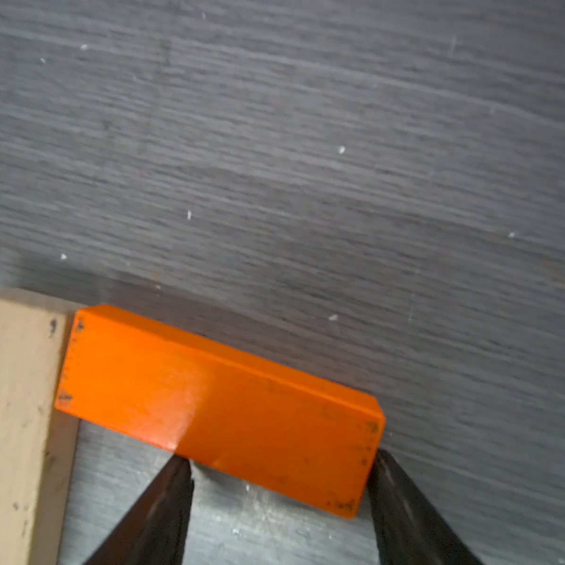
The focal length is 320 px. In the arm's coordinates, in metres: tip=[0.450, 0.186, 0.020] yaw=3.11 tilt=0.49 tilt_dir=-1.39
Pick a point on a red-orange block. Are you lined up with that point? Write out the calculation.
Red-orange block: pixel (216, 406)
Going straight down, the gripper lands at: (289, 465)
Offset right in the picture ≈ -0.019 m
Offset up in the picture ≈ 0.019 m
Picture right, in the arm's axes = (cos(yaw), sin(yaw)) = (cos(3.11), sin(3.11)) = (-1.000, 0.032)
Picture up, in the arm's axes = (-sin(yaw), cos(yaw)) = (-0.032, -1.000)
Move = offset right * picture right + offset up * picture up = -0.019 * (-1.000, 0.032) + 0.019 * (-0.032, -1.000) = (0.018, -0.020) m
New position = tip + move = (0.450, 0.186) + (0.018, -0.020) = (0.468, 0.166) m
Distance to move = sqrt(0.018^2 + (-0.020)^2) = 0.027 m
Lined up (within 0.02 m)? 0.027 >= 0.02, so no
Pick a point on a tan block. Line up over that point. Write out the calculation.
Tan block: pixel (6, 420)
Going straight down, the gripper lands at: (289, 465)
Offset right in the picture ≈ -0.082 m
Offset up in the picture ≈ 0.013 m
Picture right, in the arm's axes = (cos(yaw), sin(yaw)) = (cos(3.11), sin(3.11)) = (-1.000, 0.032)
Picture up, in the arm's axes = (-sin(yaw), cos(yaw)) = (-0.032, -1.000)
Move = offset right * picture right + offset up * picture up = -0.082 * (-1.000, 0.032) + 0.013 * (-0.032, -1.000) = (0.082, -0.016) m
New position = tip + move = (0.450, 0.186) + (0.082, -0.016) = (0.532, 0.170) m
Distance to move = sqrt(0.082^2 + (-0.016)^2) = 0.084 m
Lined up before the move (within 0.02 m)? 0.084 >= 0.02, so no
